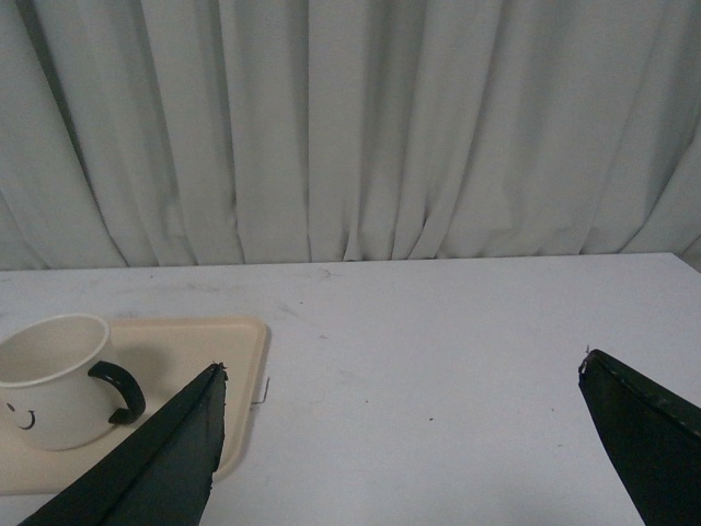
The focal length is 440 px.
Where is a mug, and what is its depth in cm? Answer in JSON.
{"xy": [55, 381], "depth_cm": 34.1}
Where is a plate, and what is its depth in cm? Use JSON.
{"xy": [236, 363], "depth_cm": 48.0}
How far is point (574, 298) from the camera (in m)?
0.58
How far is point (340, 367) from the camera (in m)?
0.48
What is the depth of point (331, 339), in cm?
52.0
